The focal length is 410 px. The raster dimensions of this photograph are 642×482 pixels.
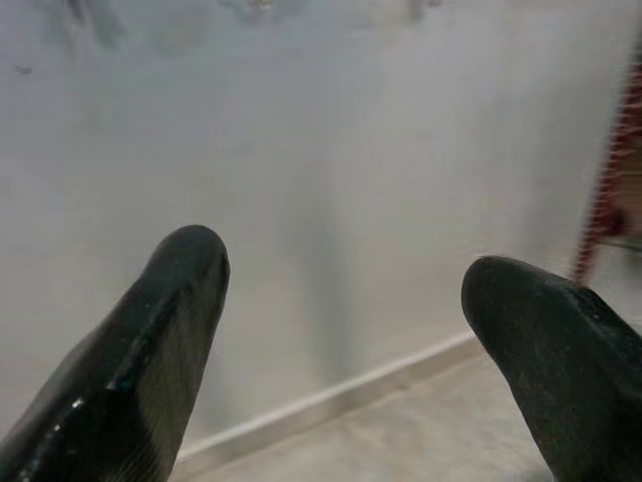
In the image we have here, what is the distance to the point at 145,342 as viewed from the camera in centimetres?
6.0

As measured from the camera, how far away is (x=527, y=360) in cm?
7.9

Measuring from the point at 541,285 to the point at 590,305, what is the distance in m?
0.01

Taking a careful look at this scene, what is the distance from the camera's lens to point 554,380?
0.234ft

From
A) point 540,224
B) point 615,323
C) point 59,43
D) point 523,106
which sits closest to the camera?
point 615,323

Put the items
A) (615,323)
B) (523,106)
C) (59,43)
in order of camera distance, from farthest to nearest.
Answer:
1. (523,106)
2. (59,43)
3. (615,323)

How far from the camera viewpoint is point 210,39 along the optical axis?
20.20 inches

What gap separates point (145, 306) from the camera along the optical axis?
0.217 ft

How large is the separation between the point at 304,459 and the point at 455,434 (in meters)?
0.34

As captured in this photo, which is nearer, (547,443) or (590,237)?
(547,443)

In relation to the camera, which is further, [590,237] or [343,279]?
[590,237]

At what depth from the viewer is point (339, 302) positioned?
32.36 inches

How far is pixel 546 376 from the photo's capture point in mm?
73

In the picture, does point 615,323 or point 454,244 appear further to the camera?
point 454,244

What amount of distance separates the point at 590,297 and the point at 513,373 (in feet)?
0.07

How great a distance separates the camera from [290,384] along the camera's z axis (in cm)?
86.9

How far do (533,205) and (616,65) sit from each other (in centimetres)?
31.4

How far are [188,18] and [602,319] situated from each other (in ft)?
1.81

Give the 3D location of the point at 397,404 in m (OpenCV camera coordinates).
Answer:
(0.176, 0.396, 0.976)

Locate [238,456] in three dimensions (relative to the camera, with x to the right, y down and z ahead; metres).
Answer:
(-0.189, 0.480, 0.897)

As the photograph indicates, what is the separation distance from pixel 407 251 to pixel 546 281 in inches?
29.72

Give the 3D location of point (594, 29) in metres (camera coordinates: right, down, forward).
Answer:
(0.517, -0.400, 0.780)

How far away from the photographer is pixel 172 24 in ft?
1.61
